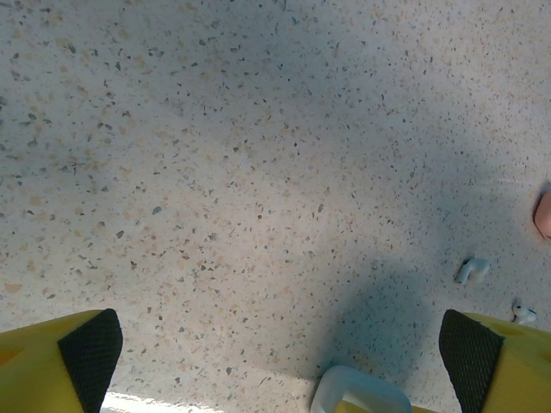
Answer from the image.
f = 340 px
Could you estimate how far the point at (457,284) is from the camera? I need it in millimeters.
approx. 286 millimeters

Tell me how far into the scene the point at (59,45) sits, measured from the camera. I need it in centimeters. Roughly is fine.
approx. 13 centimeters

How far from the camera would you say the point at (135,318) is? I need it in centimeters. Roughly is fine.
approx. 16 centimeters

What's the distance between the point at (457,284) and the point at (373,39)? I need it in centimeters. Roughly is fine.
approx. 21 centimeters

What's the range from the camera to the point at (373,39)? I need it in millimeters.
approx. 211 millimeters

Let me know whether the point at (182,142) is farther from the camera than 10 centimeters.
yes

